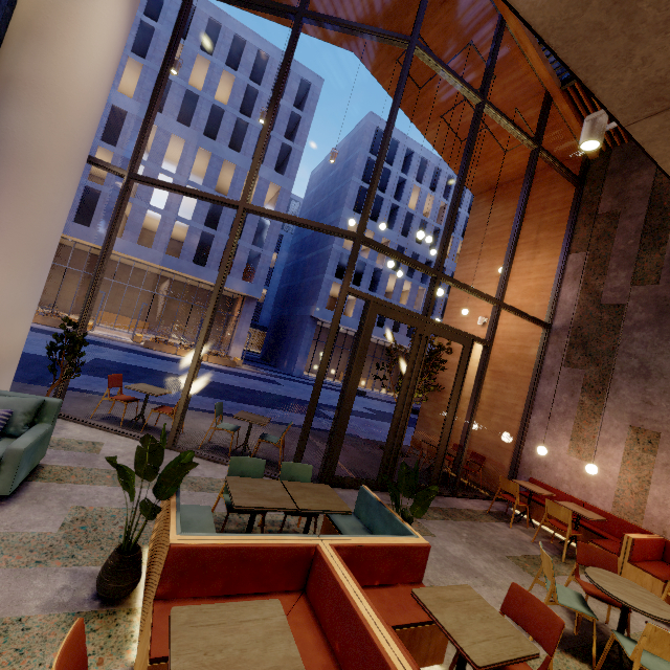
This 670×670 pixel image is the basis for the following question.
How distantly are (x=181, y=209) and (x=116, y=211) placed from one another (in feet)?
102

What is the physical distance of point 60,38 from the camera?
4500 millimetres

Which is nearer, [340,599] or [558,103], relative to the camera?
[340,599]

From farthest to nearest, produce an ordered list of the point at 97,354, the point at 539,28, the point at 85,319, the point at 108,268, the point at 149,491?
1. the point at 108,268
2. the point at 97,354
3. the point at 85,319
4. the point at 149,491
5. the point at 539,28

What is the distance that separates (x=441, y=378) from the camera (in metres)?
11.6

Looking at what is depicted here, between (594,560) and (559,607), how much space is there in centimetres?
75

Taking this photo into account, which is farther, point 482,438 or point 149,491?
point 482,438

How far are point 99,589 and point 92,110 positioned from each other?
611cm

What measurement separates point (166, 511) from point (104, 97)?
6.05 m

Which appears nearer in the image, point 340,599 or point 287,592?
point 340,599

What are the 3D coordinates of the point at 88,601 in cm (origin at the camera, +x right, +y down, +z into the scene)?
(-192, 208, 261)

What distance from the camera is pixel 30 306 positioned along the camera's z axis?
488 centimetres

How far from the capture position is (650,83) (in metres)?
2.19

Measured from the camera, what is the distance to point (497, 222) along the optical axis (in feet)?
37.1

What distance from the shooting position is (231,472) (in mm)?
4020

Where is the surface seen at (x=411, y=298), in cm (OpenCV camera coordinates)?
(838, -393, 3647)

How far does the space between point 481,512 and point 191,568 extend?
21.7 ft

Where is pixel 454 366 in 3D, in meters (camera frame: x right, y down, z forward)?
(4.02, 1.07, 11.24)

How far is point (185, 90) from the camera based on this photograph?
2606cm

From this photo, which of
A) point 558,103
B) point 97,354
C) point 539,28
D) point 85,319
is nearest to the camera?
point 539,28

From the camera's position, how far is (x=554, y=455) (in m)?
7.88

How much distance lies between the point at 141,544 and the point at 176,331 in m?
33.6

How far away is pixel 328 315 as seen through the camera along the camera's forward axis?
32.3 m
